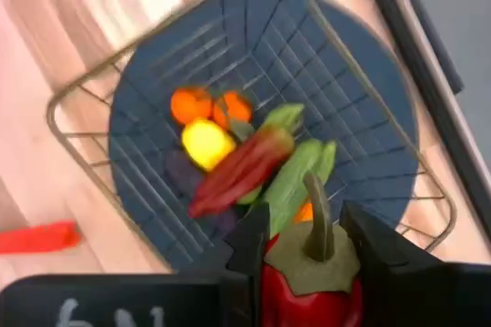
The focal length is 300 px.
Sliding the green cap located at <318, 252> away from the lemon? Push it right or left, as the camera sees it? right
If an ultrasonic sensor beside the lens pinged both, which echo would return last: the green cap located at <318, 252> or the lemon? the lemon
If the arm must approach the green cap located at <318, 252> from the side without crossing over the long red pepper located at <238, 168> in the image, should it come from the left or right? right
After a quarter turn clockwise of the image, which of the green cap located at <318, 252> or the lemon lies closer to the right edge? the lemon
